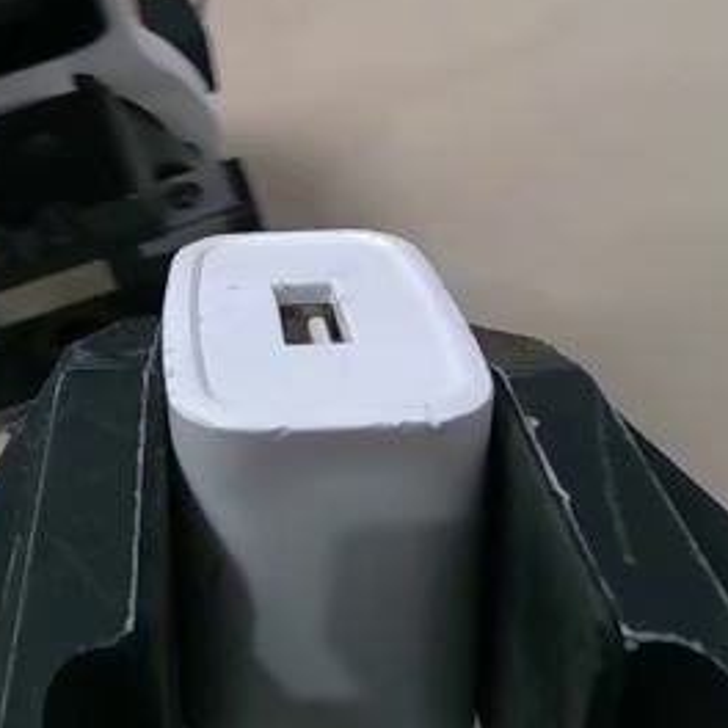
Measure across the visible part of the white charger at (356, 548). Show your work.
Physical span ≈ 2.0 cm
Edge pixels: (185, 551), (480, 547)
Apparent span = sqrt((480 - 185)^2 + (551 - 547)^2) = 295 px
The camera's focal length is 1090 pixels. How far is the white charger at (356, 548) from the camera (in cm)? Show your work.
Depth = focal length * physical span / apparent span = 1090 * 2.0 / 295 = 7.4 cm
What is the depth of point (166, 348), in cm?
7.8
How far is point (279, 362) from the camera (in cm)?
7.5
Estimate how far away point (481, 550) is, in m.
0.075
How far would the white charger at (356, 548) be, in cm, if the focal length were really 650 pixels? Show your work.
Depth = focal length * physical span / apparent span = 650 * 2.0 / 295 = 4.4 cm
